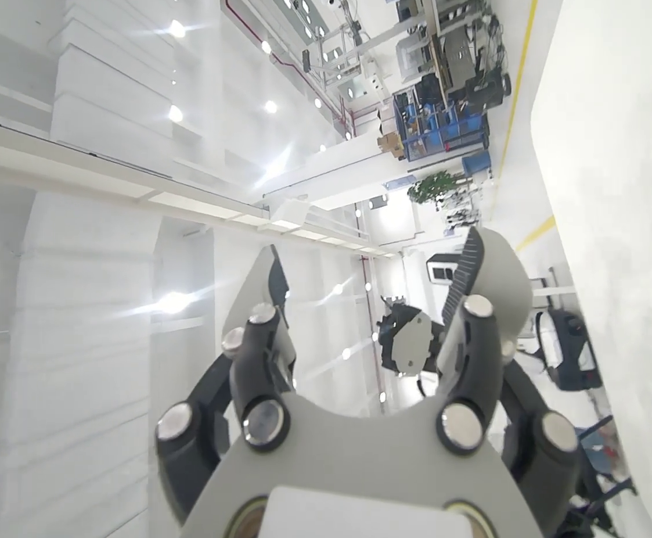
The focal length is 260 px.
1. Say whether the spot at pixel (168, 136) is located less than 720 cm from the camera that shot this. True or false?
True.
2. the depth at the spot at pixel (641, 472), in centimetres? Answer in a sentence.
The camera sees the spot at pixel (641, 472) at a depth of 27.7 cm.
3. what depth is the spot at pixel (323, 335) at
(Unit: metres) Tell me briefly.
The depth of the spot at pixel (323, 335) is 6.203 m.
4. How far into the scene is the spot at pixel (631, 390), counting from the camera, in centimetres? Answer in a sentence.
The camera is separated from the spot at pixel (631, 390) by 26.1 cm.
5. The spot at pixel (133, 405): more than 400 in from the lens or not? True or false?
False.
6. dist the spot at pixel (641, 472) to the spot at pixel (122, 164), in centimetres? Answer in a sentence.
The estimated distance from the spot at pixel (122, 164) to the spot at pixel (641, 472) is 516.9 cm.
